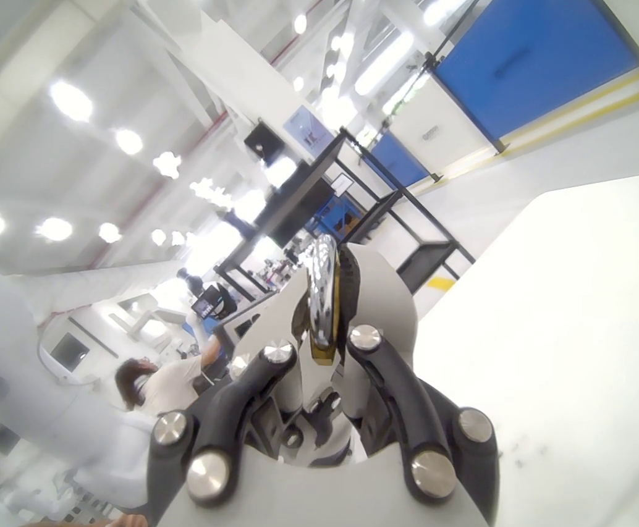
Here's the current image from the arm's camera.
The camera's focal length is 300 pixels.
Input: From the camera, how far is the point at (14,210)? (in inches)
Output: The point at (14,210) has a depth from the camera of 119.4 in.
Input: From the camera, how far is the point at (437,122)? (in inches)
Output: The point at (437,122) has a depth from the camera of 123.2 in.
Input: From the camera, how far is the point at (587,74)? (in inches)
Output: The point at (587,74) has a depth from the camera of 70.7 in.
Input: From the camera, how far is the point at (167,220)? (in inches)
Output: The point at (167,220) has a depth from the camera of 200.1 in.
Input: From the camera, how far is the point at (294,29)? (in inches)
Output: The point at (294,29) has a depth from the camera of 152.2 in.
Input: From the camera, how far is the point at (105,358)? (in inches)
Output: The point at (105,358) has a depth from the camera of 188.4 in.
